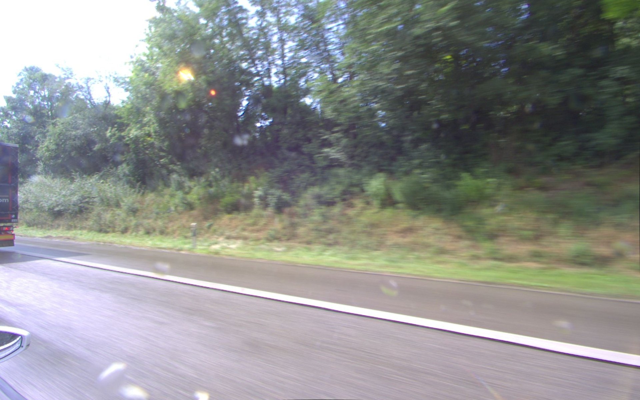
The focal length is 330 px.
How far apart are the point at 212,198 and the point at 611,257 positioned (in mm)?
17530

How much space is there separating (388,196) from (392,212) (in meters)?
1.02

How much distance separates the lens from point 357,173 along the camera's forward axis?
14999mm

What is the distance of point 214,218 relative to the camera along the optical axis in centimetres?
1728

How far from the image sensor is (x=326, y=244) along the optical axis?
1219 cm

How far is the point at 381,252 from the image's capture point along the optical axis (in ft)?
35.6

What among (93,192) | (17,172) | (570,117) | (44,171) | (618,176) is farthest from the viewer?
(44,171)

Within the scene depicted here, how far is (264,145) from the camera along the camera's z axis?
19868 mm

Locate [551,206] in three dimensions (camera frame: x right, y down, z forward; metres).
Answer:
(6.77, 0.01, 9.58)

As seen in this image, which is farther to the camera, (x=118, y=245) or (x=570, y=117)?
(x=118, y=245)

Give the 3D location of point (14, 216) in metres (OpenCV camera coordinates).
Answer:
(-11.53, 0.36, 12.32)

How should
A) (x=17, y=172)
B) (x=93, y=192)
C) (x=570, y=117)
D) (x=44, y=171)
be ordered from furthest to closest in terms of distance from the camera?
(x=44, y=171) > (x=93, y=192) > (x=17, y=172) > (x=570, y=117)

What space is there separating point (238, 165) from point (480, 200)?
1469 cm

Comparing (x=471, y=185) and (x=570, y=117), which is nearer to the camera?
(x=471, y=185)

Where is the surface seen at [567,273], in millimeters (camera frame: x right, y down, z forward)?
(5998, 1577, 7954)

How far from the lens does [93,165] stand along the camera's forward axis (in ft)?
110

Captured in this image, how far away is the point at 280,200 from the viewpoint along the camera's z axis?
50.3ft

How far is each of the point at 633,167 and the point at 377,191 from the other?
815 cm

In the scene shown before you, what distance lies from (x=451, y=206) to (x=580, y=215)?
11.4 ft

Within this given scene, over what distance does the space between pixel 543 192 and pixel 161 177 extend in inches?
936

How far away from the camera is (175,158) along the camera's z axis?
25054mm

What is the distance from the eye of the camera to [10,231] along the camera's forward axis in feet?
41.2
